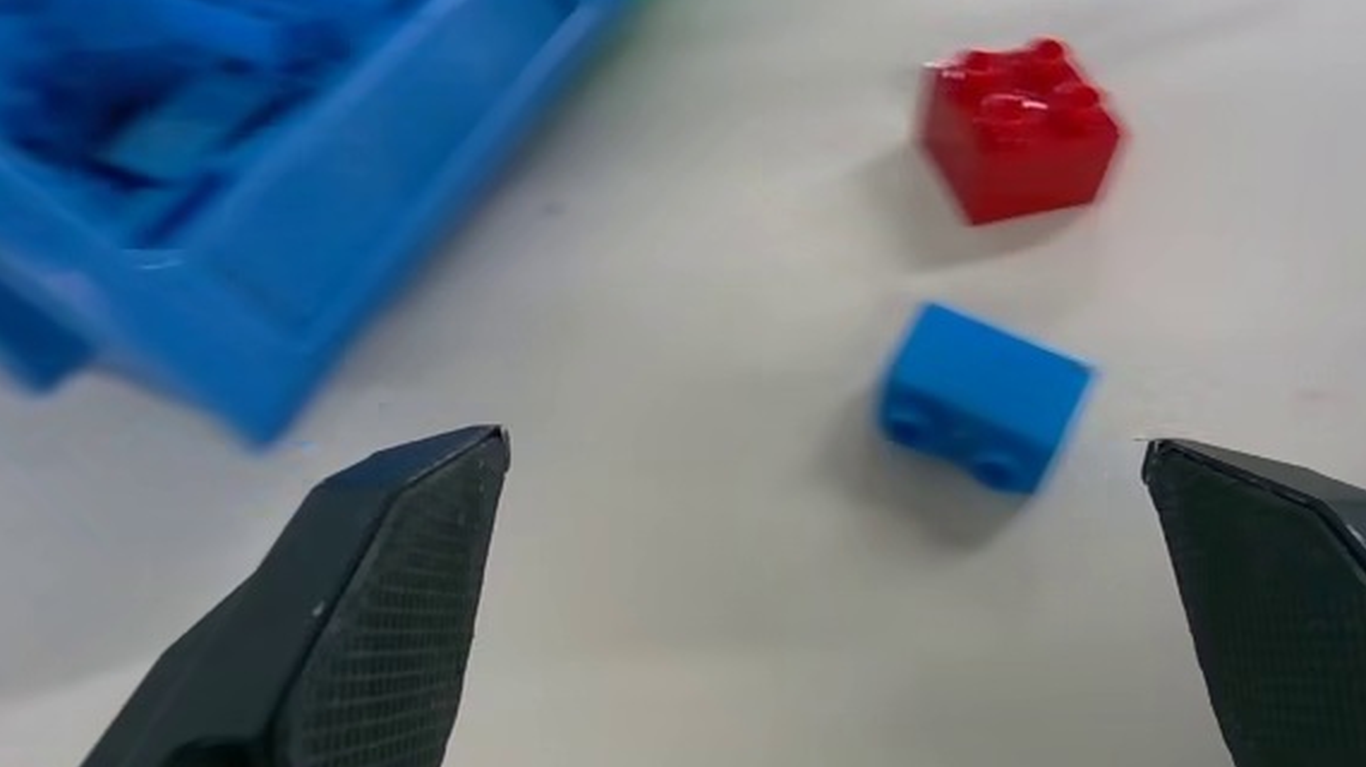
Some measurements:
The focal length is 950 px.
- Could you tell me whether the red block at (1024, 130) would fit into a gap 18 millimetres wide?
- No.
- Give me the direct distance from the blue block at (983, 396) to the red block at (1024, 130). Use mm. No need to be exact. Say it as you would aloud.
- Sixty-four millimetres.
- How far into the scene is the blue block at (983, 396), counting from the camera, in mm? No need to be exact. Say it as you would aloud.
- One hundred fifty-eight millimetres.
